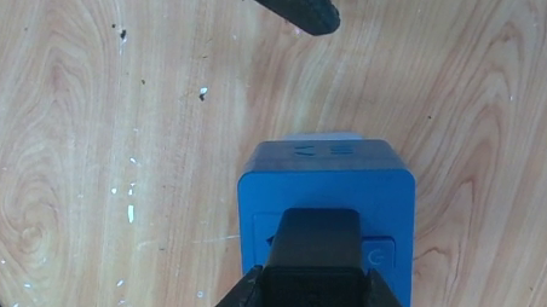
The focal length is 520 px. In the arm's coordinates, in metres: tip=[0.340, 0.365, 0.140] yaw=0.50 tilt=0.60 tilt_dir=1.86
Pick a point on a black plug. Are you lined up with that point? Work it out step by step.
Black plug: at (311, 303)
Spot straight below the gripper: (317, 278)
Gap right in the image ≈ -0.004 m
Gap up in the image ≈ 0.006 m (measured parallel to the ground, though from here the point appears below the landing spot)
Image right, in the arm's axes = (cos(yaw), sin(yaw)) = (cos(0.50), sin(0.50)) = (0.878, 0.479)
Image up, in the arm's axes = (-sin(yaw), cos(yaw)) = (-0.479, 0.878)
Move = gap right × image right + gap up × image up = -0.004 × (0.878, 0.479) + 0.006 × (-0.479, 0.878) = (-0.006, 0.003) m
Goal = tip + move = (0.340, 0.365) + (-0.006, 0.003) = (0.334, 0.368) m
Length of the move = √((-0.006)² + 0.003²) = 0.007 m
Lined up (within 0.02 m)? 0.007 < 0.02, so yes
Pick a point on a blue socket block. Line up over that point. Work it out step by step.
Blue socket block: at (326, 195)
Spot straight below the gripper: (317, 278)
Gap right in the image ≈ 0.006 m
Gap up in the image ≈ 0.019 m
Image right, in the arm's axes = (cos(yaw), sin(yaw)) = (cos(0.50), sin(0.50)) = (0.878, 0.479)
Image up, in the arm's axes = (-sin(yaw), cos(yaw)) = (-0.479, 0.878)
Move = gap right × image right + gap up × image up = 0.006 × (0.878, 0.479) + 0.019 × (-0.479, 0.878) = (-0.004, 0.020) m
Goal = tip + move = (0.340, 0.365) + (-0.004, 0.020) = (0.336, 0.385) m
Length of the move = √((-0.004)² + 0.020²) = 0.02040 m
Lined up before the move (within 0.02 m)? 0.02040 ≥ 0.02, so no
